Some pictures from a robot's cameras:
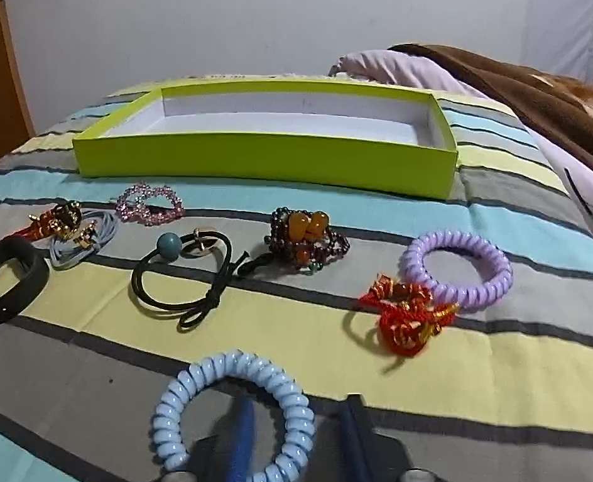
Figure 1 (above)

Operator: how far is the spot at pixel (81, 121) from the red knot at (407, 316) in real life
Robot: about 0.468 m
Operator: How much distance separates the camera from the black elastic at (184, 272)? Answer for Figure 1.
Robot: about 0.180 m
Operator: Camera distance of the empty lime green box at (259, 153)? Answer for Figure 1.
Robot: about 0.239 m
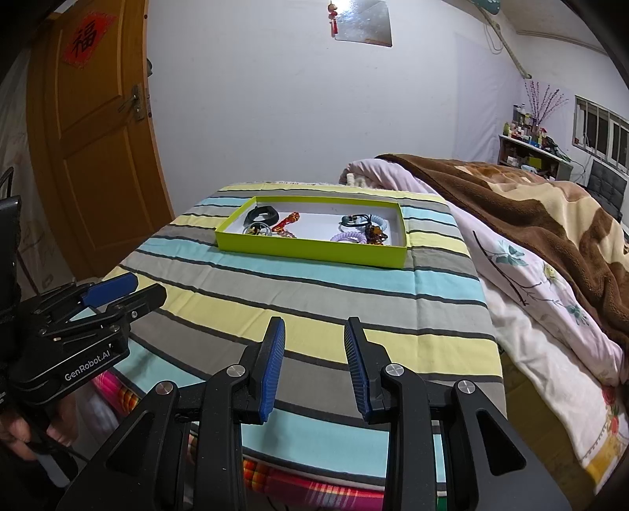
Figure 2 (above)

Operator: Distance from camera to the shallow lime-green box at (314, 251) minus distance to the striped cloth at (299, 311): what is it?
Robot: about 0.062 m
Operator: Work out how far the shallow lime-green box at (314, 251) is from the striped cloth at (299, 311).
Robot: about 0.093 m
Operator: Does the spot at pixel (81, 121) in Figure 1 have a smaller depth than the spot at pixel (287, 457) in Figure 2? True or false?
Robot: false
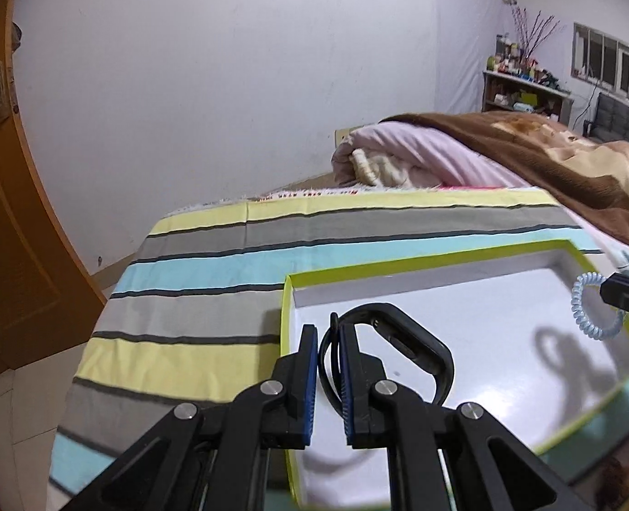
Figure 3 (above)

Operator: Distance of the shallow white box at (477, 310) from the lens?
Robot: about 0.188 m
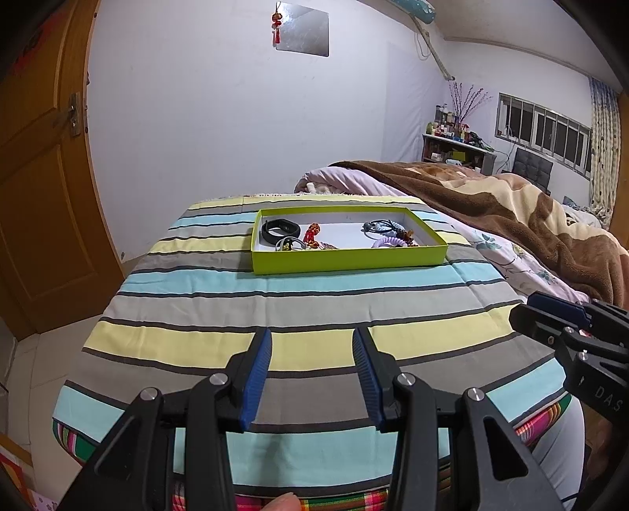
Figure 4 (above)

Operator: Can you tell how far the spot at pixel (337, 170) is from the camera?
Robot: about 0.795 m
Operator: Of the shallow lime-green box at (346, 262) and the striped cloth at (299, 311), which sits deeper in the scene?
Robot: the shallow lime-green box
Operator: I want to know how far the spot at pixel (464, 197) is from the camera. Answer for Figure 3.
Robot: about 0.315 m
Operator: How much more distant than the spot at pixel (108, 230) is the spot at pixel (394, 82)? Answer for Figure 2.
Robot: about 0.187 m
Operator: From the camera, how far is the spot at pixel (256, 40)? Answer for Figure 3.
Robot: about 0.848 m
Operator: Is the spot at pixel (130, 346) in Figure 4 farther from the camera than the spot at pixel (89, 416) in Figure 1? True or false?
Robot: true
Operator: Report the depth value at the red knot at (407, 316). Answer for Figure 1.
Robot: about 0.133 m
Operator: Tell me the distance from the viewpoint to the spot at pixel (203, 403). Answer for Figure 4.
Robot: about 0.063 m
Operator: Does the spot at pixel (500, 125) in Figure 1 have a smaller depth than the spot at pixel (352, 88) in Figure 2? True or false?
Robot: true
